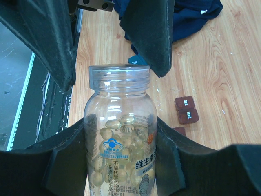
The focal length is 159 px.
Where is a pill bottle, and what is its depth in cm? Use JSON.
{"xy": [120, 134], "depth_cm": 8.8}
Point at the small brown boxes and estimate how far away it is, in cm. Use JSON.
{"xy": [186, 111], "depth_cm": 33.2}
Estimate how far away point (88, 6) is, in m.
0.149
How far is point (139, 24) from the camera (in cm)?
14.4
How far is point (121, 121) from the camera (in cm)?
8.7
